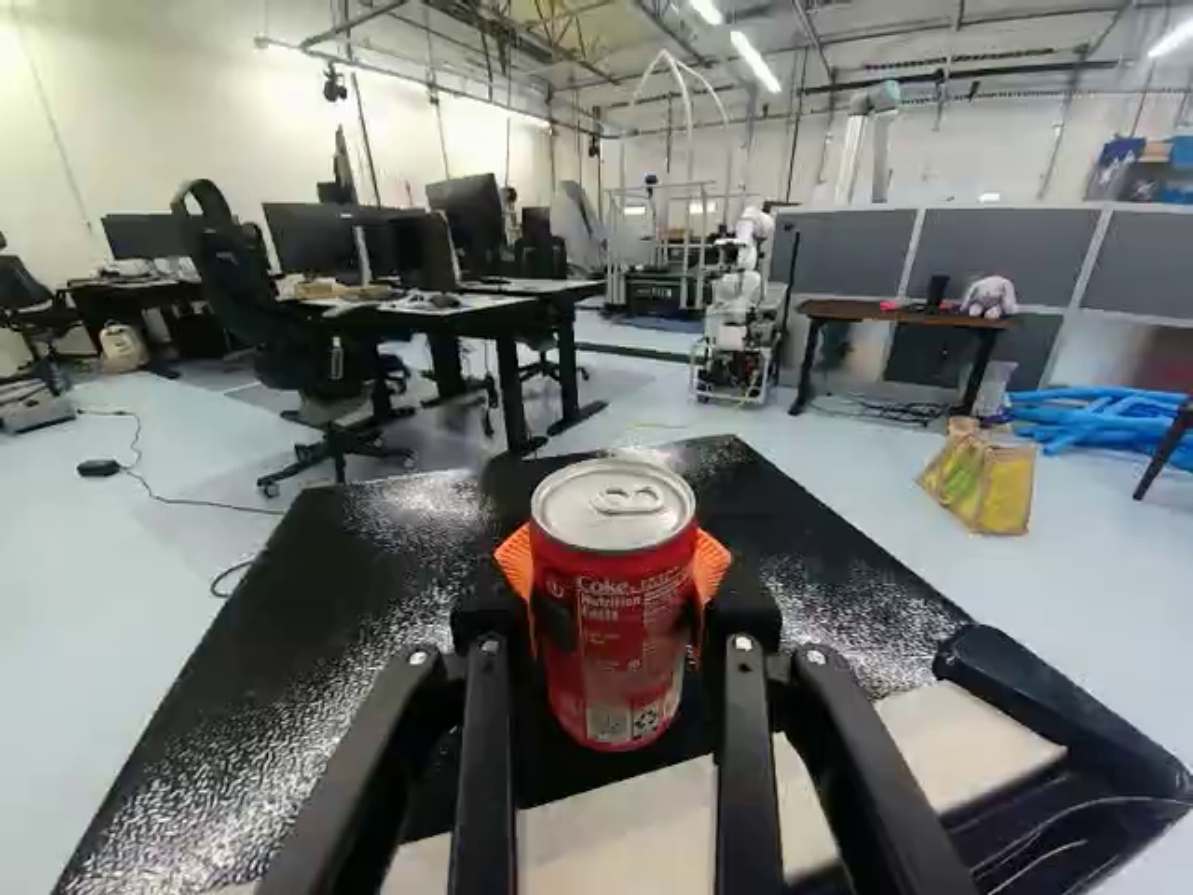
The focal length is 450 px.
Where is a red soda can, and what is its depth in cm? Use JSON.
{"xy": [625, 662], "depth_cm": 15.3}
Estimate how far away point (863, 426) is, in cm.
269.1
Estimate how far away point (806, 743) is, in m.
0.116
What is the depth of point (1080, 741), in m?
0.199
